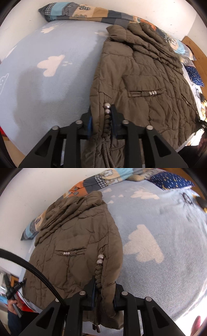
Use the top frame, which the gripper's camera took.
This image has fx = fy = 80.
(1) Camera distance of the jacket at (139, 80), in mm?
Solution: It's 170 mm away.
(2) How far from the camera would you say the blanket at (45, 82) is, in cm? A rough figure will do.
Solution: 15 cm from the camera.
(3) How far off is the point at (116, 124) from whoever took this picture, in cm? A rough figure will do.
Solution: The camera is 8 cm from the point at (116, 124).
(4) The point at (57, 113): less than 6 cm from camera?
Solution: no
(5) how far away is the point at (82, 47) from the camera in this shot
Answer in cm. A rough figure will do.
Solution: It's 25 cm away.
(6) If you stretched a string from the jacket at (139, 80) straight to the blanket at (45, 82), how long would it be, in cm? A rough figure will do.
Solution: About 22 cm.
